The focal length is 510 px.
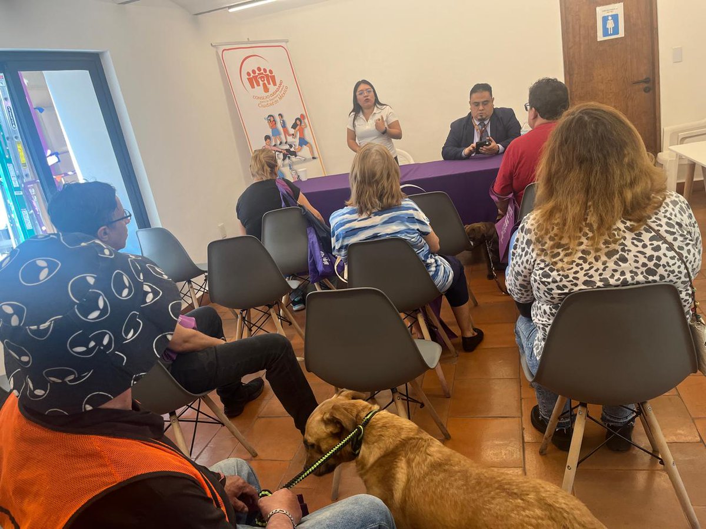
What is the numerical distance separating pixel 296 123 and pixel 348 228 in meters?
3.74

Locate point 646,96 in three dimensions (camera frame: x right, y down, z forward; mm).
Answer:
(2983, -1711, 5199)

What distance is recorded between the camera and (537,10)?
5172 mm

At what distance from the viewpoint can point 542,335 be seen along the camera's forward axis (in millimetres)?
1622

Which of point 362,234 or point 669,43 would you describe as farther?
point 669,43

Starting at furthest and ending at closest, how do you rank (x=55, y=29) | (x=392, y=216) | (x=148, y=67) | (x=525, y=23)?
(x=525, y=23) > (x=148, y=67) > (x=55, y=29) > (x=392, y=216)

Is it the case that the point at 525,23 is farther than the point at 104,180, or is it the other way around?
the point at 525,23

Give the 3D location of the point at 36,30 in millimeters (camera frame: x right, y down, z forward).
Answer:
(-2072, -1536, 3355)

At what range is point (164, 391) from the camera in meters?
1.87

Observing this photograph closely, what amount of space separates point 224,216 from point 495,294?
294cm

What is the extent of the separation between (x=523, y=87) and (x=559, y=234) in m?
4.54

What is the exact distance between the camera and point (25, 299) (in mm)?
790

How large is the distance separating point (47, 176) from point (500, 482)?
3490mm

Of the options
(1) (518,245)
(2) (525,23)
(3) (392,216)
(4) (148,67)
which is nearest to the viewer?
(1) (518,245)

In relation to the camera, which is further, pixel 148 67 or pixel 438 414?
pixel 148 67

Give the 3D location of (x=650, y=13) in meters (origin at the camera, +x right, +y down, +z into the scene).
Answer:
(2.86, -2.42, 4.92)

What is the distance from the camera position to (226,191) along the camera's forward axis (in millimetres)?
5262

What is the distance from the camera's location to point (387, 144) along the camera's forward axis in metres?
4.68

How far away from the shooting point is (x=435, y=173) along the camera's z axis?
3686mm

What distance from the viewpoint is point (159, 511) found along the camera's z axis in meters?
0.79

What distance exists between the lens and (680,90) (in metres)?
5.04

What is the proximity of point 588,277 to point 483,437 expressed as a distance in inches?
37.7

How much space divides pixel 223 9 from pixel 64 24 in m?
1.86
